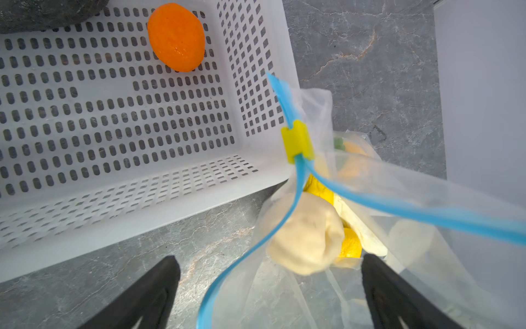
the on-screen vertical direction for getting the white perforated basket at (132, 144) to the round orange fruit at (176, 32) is up
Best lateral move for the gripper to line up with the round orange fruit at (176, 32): left.
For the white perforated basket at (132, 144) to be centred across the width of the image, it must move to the right.
